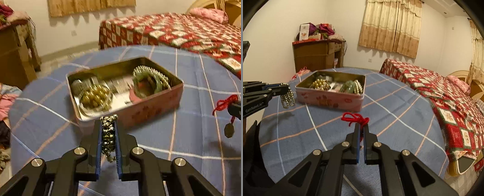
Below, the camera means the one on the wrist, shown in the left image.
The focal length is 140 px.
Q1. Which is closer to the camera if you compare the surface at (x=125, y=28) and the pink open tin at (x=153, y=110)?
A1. pink open tin at (x=153, y=110)

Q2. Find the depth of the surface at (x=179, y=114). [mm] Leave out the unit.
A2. 246

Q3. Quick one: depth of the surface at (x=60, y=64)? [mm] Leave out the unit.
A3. 1890

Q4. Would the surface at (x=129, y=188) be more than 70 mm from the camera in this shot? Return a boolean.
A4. true

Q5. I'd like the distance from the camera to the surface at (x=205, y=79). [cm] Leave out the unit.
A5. 32.6

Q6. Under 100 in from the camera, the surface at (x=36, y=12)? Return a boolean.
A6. true

